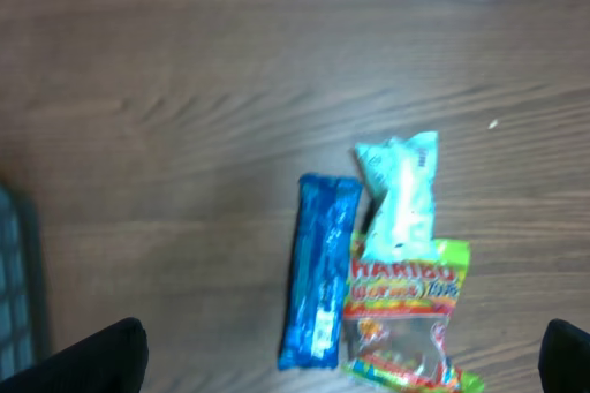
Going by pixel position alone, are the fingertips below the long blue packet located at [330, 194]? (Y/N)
Y.
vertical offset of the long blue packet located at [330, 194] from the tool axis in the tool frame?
Down 3.0 inches.
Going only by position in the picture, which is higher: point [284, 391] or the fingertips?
The fingertips.
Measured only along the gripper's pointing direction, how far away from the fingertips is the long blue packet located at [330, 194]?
Approximately 10.3 inches.
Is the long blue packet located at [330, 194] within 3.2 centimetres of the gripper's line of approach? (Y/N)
N.
